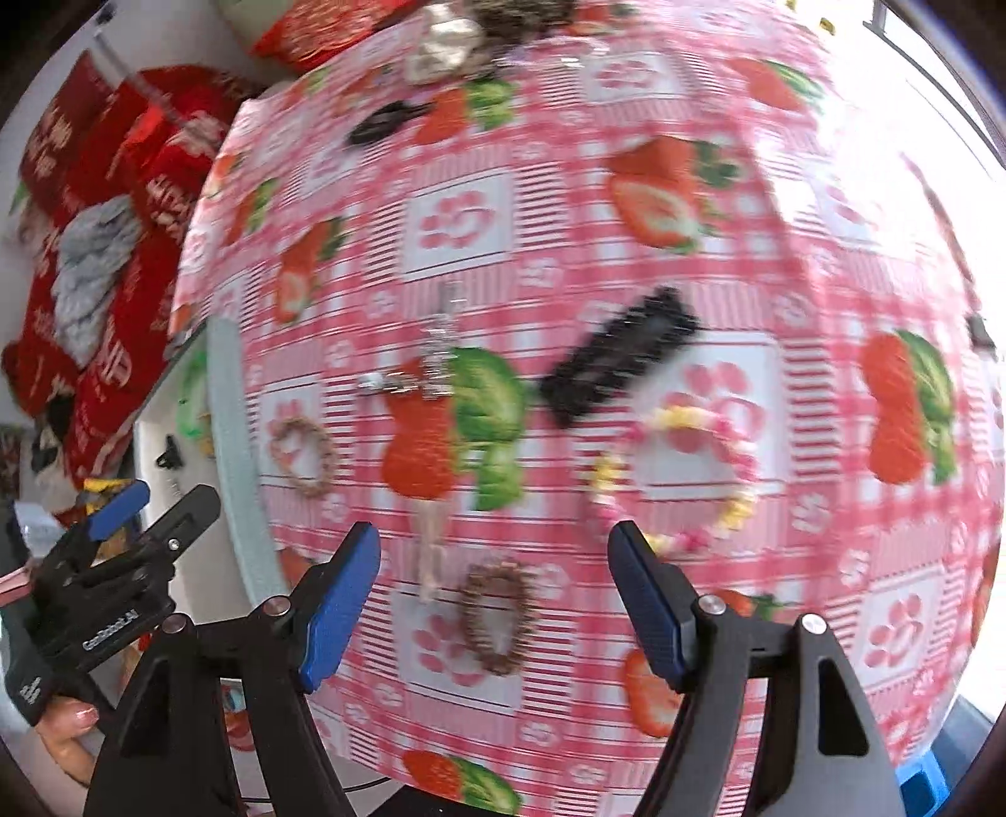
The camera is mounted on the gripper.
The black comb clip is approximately 2.8 centimetres in width.
